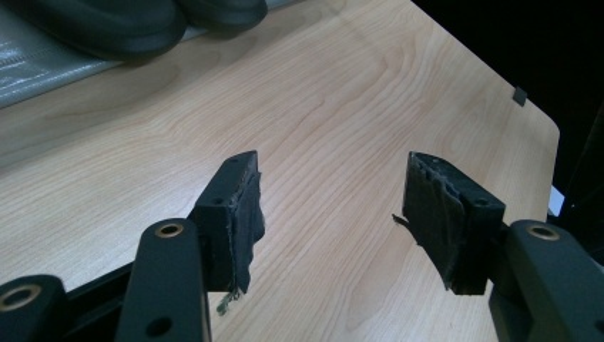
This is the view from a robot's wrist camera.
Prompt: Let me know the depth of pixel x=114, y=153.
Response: 0.194m

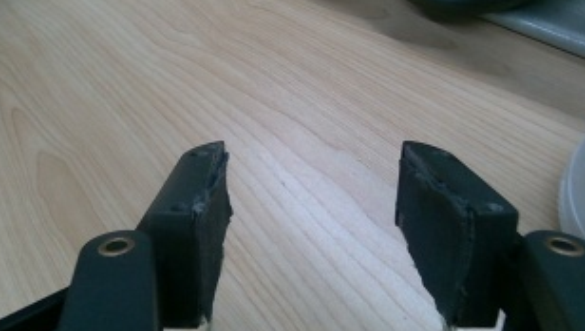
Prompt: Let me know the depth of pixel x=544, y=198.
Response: 0.184m

